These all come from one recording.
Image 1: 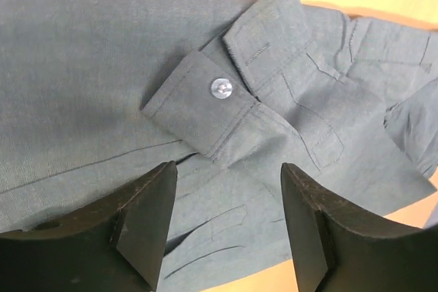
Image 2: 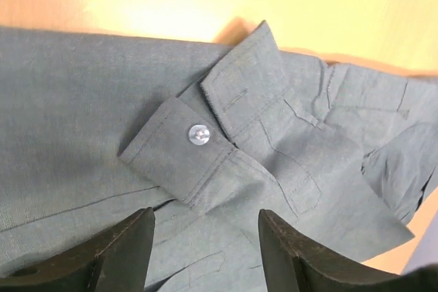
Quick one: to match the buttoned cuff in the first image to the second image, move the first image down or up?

down

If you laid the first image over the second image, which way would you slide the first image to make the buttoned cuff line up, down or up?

down

